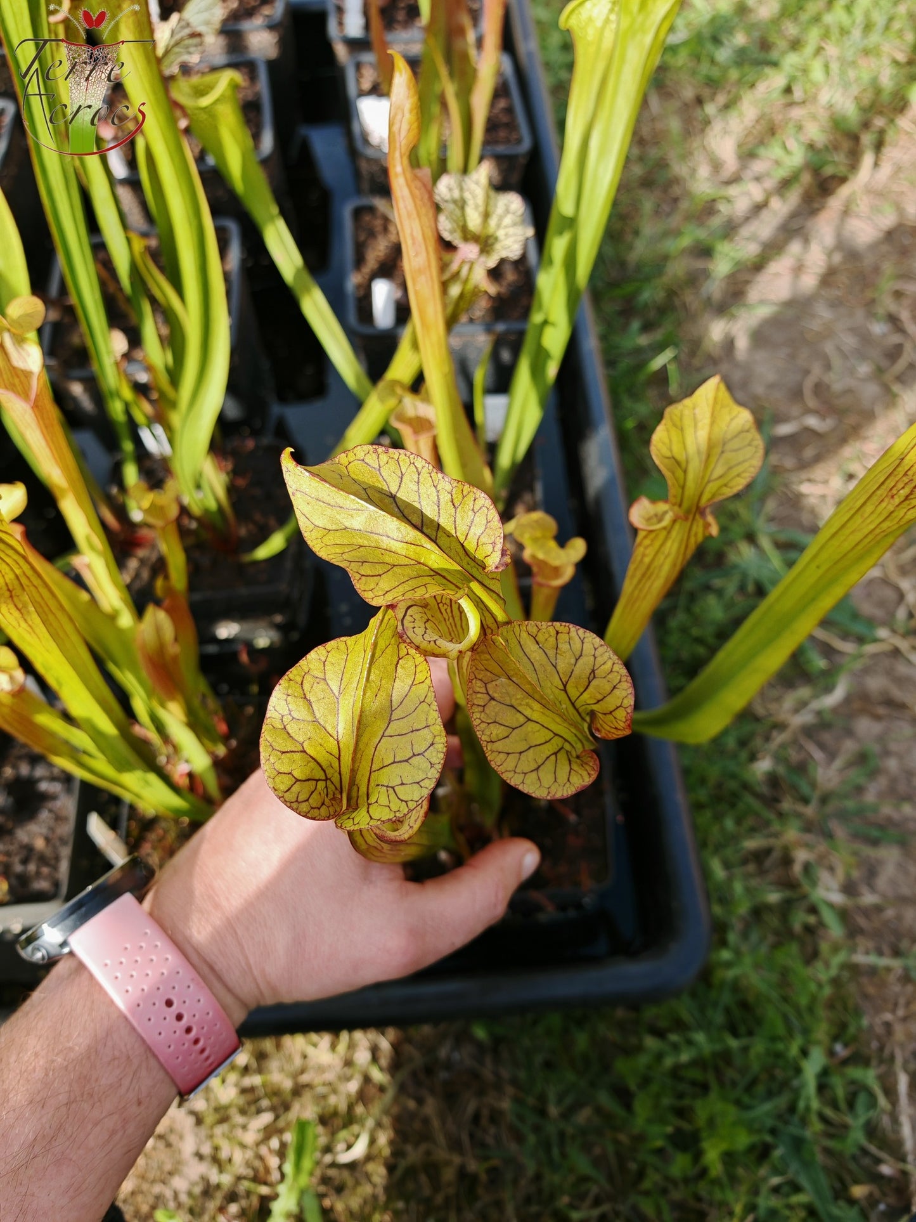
the black plastic pot @ (242, 358) width estimate: 3 inches
the watch depth: 13 inches
shallower of the metal watch case and the black plastic pot @ (242, 358): the metal watch case
